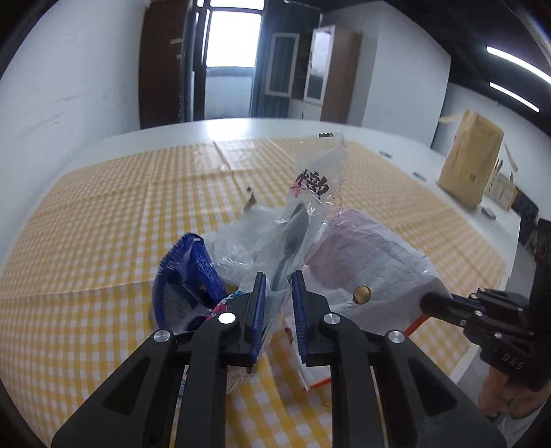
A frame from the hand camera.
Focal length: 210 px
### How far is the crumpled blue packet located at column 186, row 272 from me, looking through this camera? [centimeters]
16.3 cm

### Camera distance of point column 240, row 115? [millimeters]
3016 mm

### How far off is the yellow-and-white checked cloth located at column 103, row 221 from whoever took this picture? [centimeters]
27.0 cm

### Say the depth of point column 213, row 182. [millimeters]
396 mm

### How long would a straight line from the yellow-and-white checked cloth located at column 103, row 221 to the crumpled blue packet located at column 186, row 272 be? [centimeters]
25.1 cm

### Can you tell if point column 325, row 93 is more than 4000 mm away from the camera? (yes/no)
no

